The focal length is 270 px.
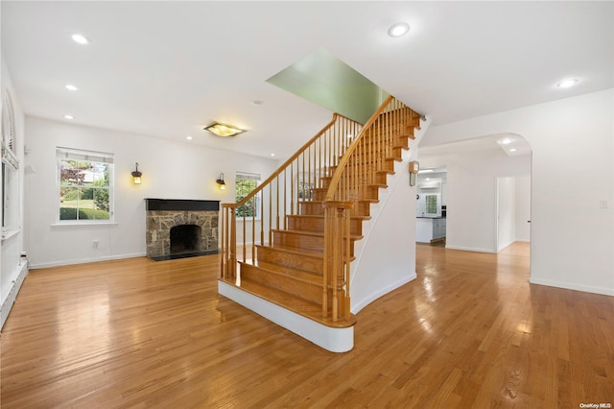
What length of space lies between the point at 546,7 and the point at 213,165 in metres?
6.47

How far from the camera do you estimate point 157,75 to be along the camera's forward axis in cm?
305

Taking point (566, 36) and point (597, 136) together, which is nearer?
point (566, 36)

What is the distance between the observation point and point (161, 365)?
189cm

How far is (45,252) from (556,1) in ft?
24.1

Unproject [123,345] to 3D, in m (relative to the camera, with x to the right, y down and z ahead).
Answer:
(-1.49, 1.14, 2.17)

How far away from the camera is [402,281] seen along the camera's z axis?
12.6 ft

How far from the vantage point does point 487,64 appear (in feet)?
8.98

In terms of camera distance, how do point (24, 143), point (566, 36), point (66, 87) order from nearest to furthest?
point (566, 36)
point (66, 87)
point (24, 143)

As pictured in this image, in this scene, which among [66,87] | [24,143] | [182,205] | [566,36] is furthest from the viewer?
[182,205]

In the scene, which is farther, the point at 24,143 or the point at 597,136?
the point at 24,143

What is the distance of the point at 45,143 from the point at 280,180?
5.18 m

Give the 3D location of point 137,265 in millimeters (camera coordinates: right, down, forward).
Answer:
(-3133, 1127, 4949)

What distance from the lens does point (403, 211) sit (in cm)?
383

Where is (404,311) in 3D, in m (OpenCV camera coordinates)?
(1.05, 1.15, 2.87)

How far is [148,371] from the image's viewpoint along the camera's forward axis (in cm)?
183

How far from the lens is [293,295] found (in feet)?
9.09

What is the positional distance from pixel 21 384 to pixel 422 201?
37.7 ft

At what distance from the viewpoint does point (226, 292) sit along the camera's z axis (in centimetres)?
329

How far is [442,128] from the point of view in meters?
4.70

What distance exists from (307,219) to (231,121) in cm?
236

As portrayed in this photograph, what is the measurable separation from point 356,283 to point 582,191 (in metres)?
3.43
